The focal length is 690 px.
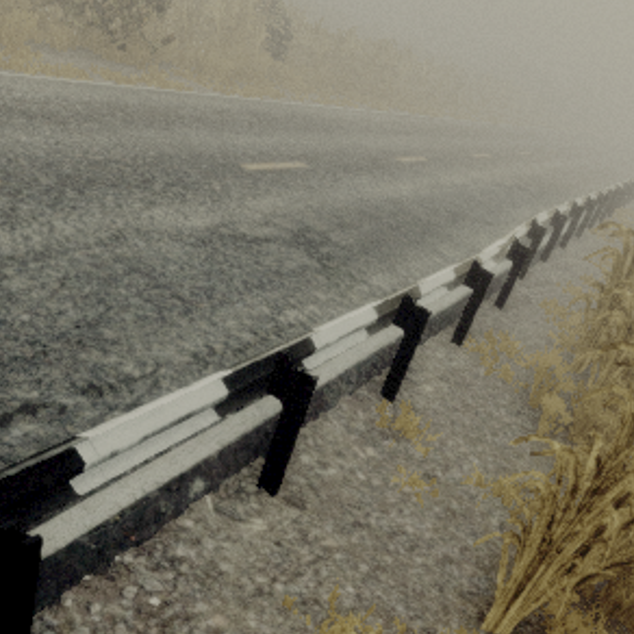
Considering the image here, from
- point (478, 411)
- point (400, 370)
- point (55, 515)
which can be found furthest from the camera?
point (478, 411)

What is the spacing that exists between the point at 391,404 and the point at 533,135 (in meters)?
32.6

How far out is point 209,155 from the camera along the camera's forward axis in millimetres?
10569

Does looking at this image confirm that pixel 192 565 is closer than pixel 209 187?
Yes

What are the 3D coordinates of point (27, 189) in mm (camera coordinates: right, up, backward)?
(-2656, 1095, -7134)

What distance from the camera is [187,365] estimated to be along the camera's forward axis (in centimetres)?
527

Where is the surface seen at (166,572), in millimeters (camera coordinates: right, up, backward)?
(-795, -1363, -3599)

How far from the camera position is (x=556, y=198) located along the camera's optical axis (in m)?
19.6

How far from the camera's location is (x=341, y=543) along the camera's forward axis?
4.24 metres

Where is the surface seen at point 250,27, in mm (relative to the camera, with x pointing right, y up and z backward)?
(-1574, 7296, -20104)

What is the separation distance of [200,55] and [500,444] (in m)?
14.4

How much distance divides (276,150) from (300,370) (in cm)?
873

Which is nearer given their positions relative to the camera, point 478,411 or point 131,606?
point 131,606

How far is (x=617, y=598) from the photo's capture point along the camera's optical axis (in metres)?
4.23

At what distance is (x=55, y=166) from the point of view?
26.2 feet

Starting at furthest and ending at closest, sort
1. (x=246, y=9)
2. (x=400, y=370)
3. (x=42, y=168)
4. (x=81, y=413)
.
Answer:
1. (x=246, y=9)
2. (x=42, y=168)
3. (x=400, y=370)
4. (x=81, y=413)

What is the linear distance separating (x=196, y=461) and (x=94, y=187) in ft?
14.2

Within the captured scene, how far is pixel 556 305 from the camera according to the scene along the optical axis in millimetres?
10495

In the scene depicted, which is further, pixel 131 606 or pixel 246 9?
pixel 246 9

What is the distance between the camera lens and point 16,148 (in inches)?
319

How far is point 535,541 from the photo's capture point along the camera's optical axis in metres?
3.61

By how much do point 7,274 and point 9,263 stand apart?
19cm

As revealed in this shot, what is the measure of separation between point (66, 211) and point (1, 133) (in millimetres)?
2041
